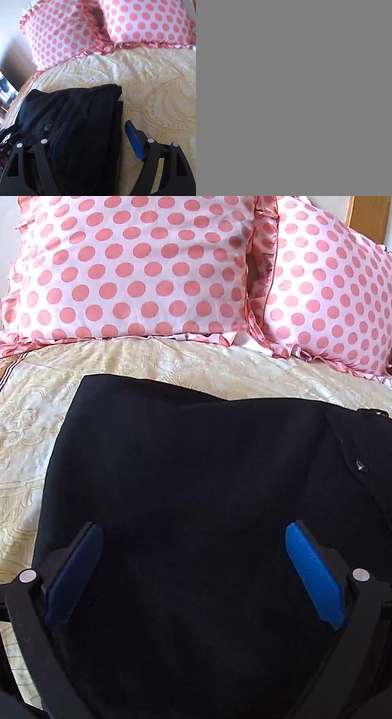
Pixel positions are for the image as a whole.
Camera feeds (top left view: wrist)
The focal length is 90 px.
Prompt: camera to the button at 47,127 distance pls
A rough figure will do. Tell me briefly.
Response: Close to 146 millimetres.

Prompt: Distance of point 107,126 from the lens? A rough figure will do. Tell me briefly.
Response: Looks like 117 millimetres.

Prompt: Under 70 millimetres from the camera, point 56,112? (Y/N)
Response: N

Prompt: depth from camera for point 144,45
A rough figure will do. Tell me briefly.
Response: Around 258 millimetres.

